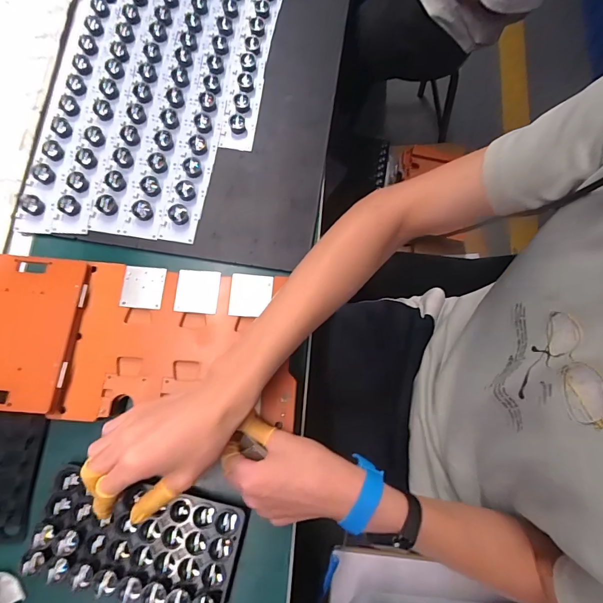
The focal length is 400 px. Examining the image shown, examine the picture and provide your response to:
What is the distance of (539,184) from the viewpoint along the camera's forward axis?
310 mm

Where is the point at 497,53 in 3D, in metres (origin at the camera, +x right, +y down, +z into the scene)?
(0.502, -0.635, 1.012)

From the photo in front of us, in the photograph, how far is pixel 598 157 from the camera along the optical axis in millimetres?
281

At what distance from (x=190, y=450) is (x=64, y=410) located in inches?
6.50

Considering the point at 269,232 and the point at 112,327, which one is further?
the point at 269,232

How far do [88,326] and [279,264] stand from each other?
0.730ft

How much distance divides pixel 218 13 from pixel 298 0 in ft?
0.394

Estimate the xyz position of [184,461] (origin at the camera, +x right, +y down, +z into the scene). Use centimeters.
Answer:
(-9.8, 13.3, 33.0)

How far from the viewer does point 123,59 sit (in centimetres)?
53.8

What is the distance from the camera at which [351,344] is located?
24.44 inches

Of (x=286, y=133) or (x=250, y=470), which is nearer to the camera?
(x=250, y=470)

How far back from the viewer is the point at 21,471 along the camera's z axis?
16.26 inches

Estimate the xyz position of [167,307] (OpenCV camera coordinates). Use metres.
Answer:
(-0.147, 0.007, 0.433)

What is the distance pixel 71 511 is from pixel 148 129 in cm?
45.2

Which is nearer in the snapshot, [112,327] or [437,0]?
[112,327]

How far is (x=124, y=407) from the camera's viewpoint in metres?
0.427

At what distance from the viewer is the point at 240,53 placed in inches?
21.74

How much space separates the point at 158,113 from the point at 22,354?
340mm

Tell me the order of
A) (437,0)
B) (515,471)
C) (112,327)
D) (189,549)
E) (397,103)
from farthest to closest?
(397,103), (437,0), (112,327), (189,549), (515,471)

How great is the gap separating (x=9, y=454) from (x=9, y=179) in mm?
328

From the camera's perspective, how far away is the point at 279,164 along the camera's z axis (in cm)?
52.0

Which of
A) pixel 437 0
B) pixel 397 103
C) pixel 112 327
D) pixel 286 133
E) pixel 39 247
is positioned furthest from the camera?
pixel 397 103

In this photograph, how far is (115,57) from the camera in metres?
0.527
